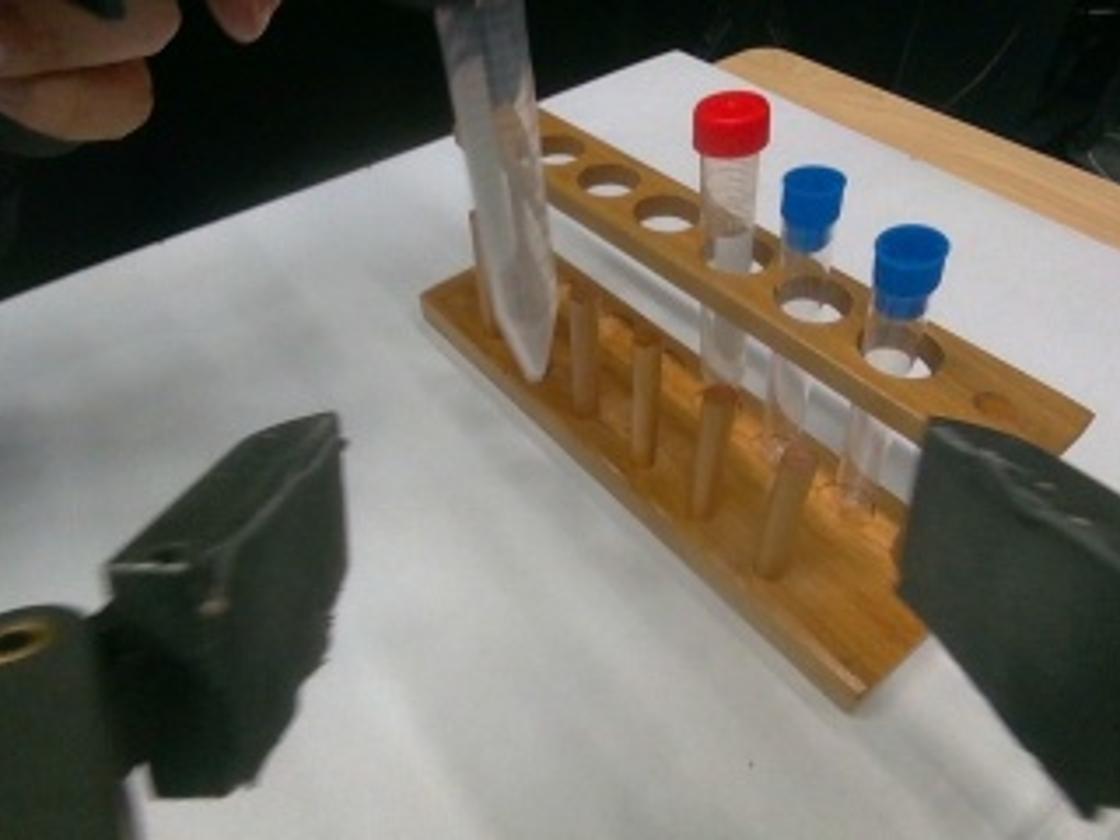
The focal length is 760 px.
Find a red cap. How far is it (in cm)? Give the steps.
Pixel: (733, 113)
Edges: (694, 124), (768, 124)
Apparent span = 768 - 694 = 74 px
Actual span ≈ 2.0 cm
Depth = focal length × actual span / apparent span = 760 × 2.0 / 74 = 20.5 cm
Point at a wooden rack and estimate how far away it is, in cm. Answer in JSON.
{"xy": [792, 554], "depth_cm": 24.6}
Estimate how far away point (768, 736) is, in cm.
22.3
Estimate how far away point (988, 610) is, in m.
0.079
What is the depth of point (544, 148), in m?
0.298
